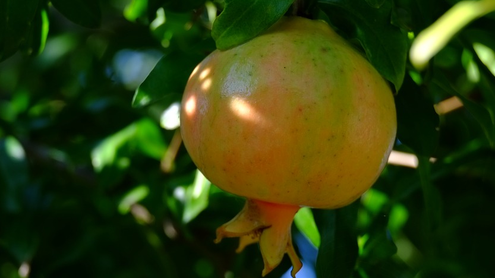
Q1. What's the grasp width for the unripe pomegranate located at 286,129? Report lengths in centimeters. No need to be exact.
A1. 8 centimetres

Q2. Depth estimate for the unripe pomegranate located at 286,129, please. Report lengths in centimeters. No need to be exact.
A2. 45 centimetres

